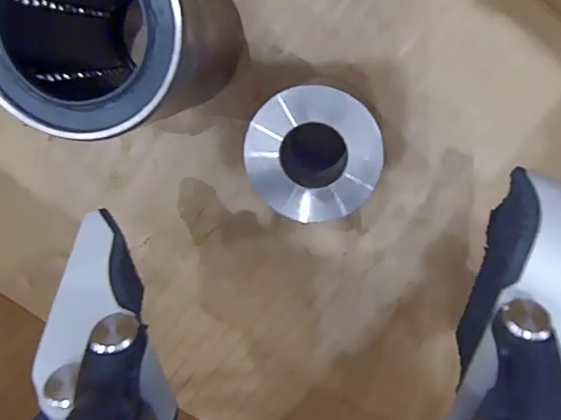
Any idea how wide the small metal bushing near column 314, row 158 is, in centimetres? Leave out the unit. 3.7
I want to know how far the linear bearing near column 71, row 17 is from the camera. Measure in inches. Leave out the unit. 5.2
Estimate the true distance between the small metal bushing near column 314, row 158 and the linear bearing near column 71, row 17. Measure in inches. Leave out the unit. 3.0
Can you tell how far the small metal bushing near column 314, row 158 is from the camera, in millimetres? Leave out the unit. 135
